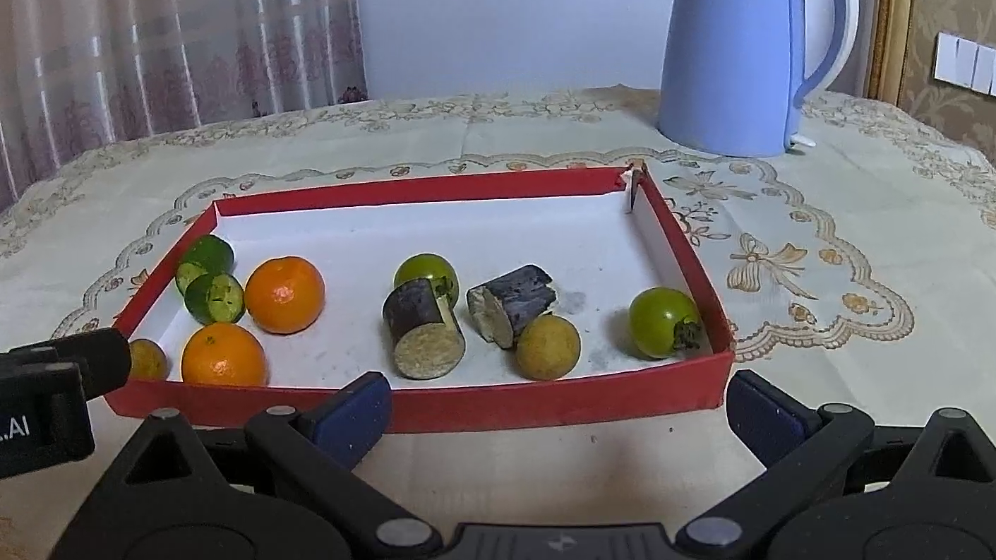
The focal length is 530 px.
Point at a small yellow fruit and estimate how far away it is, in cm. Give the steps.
Pixel: (547, 352)
Edges: (516, 347), (580, 347)
Size in the image = 580 − 516 = 64 px
Real size ≈ 2.8 cm
Depth = focal length × real size / size in the image = 530 × 2.8 / 64 = 23.2 cm
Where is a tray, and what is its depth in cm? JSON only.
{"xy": [601, 231], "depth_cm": 35.2}
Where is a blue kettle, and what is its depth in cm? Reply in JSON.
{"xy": [735, 85], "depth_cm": 46.9}
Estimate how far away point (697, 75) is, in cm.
48.3
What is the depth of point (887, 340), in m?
0.258
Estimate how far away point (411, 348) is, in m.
0.224
